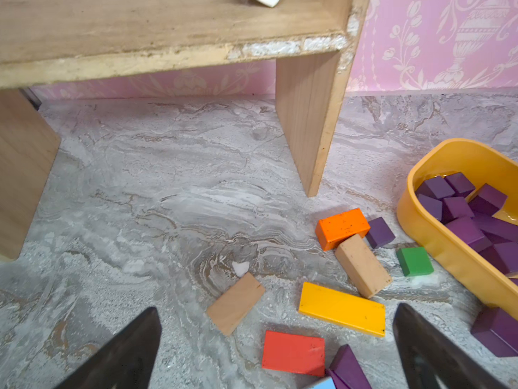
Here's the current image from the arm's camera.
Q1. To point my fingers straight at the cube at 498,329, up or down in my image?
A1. down

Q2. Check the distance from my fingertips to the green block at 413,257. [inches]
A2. 10 inches

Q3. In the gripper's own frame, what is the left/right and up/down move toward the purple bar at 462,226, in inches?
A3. right by 9 inches and down by 4 inches

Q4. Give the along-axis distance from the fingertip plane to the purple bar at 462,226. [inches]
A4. 7 inches

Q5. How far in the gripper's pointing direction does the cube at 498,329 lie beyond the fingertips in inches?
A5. 3 inches

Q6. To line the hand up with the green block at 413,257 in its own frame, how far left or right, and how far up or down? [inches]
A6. right by 6 inches and down by 5 inches

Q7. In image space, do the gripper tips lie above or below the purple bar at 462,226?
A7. below

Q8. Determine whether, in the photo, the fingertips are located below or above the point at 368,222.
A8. below

